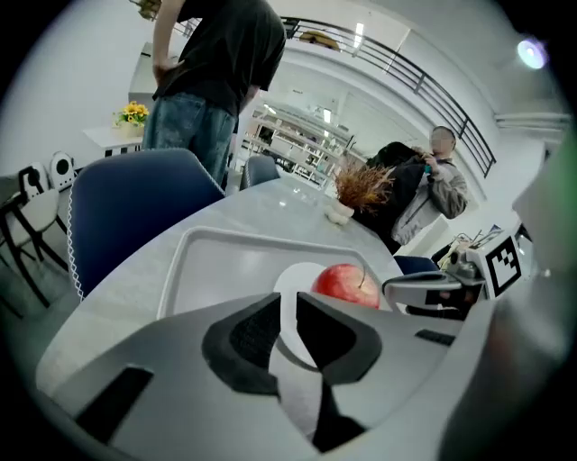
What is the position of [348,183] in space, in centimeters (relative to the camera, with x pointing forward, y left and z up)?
(42.5, -20.5, 15.6)

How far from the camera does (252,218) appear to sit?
0.304 metres

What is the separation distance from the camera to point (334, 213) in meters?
0.501

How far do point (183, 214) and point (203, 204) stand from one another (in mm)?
65

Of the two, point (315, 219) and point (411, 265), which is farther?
point (411, 265)

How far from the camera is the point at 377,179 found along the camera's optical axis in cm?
39.0

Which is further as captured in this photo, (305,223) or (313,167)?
(313,167)

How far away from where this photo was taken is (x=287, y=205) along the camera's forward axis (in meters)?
0.449

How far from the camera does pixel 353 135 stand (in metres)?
1.818

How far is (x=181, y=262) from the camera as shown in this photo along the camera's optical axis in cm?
13.1

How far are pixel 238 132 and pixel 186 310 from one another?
2.844 meters

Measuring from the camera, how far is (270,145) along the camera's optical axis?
221.1cm

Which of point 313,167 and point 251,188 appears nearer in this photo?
point 251,188

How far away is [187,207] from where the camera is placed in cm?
28.3

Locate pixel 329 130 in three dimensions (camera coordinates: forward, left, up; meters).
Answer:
(2.064, -0.749, 1.778)

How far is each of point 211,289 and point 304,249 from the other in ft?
0.575

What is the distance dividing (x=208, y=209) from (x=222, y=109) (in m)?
0.392
